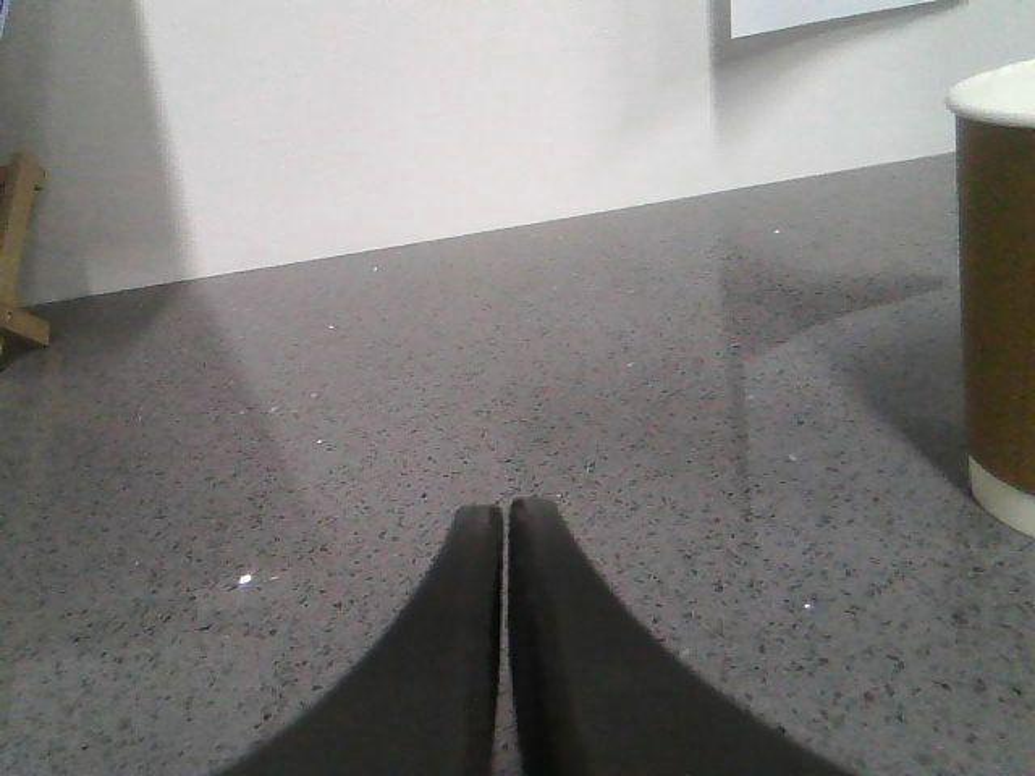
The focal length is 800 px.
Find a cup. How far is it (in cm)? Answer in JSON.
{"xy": [1000, 306], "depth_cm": 22.8}
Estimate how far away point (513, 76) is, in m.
0.601
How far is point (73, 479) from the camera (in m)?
0.360
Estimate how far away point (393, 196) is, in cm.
63.6
